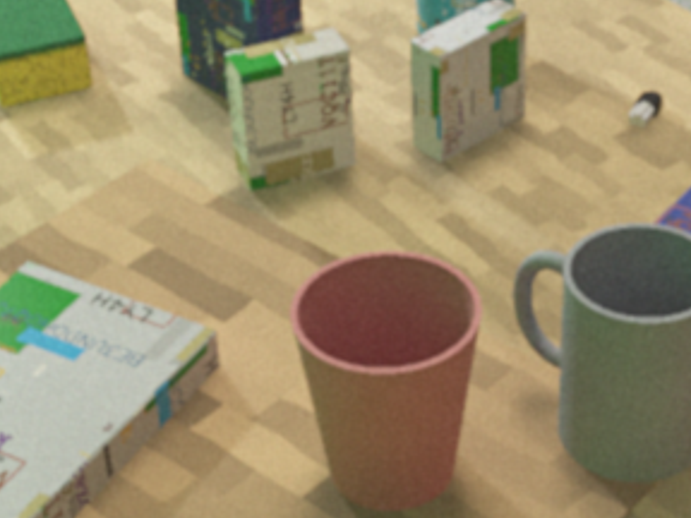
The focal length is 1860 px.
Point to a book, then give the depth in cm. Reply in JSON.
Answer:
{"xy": [8, 425], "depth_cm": 93.8}

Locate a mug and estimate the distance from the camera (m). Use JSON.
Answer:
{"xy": [632, 365], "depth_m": 0.875}

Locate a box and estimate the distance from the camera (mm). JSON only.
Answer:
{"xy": [469, 80], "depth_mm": 1129}

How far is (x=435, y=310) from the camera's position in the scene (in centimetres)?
91.5

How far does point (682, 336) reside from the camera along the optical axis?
2.843 feet

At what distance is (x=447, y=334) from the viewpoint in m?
0.915

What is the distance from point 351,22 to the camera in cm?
128.7

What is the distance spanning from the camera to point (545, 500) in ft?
3.001

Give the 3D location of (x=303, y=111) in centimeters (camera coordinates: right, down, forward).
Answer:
(-2.5, -8.8, 111.3)

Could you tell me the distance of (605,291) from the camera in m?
0.938

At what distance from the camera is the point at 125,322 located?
3.275 feet

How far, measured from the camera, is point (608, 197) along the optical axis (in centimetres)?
111.3
